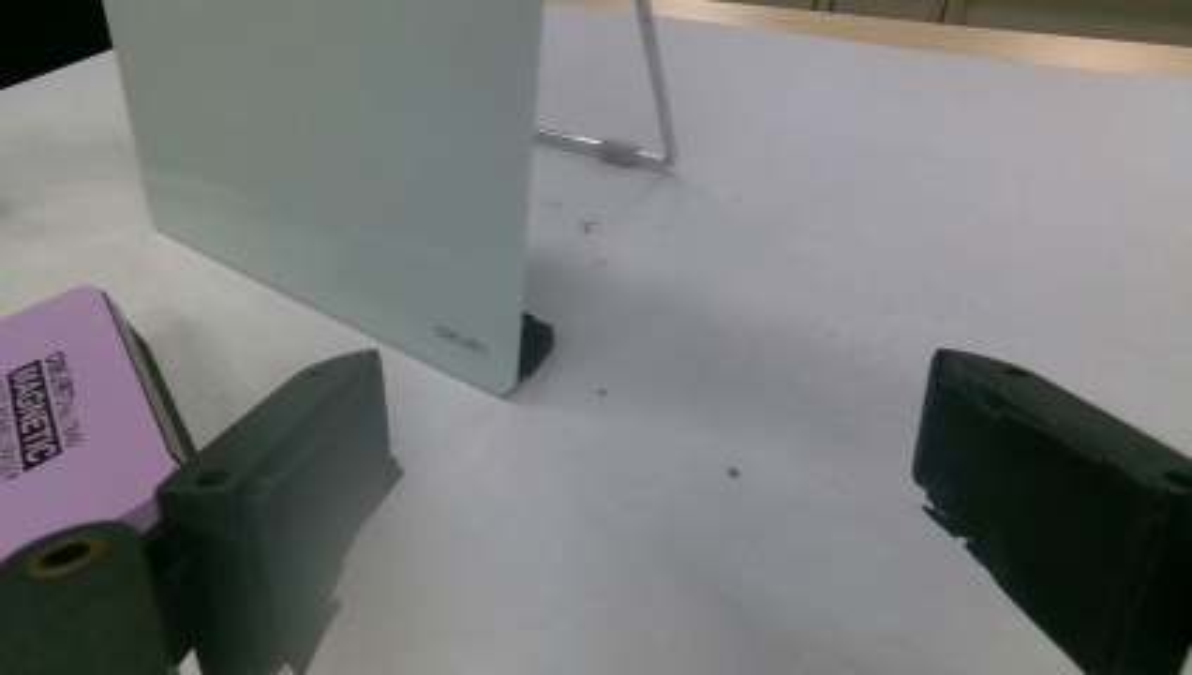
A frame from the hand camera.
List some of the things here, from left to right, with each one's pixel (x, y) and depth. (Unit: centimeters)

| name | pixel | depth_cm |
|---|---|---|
| purple magnetic whiteboard eraser | [91, 426] | 15.8 |
| small glass whiteboard | [364, 161] | 18.8 |

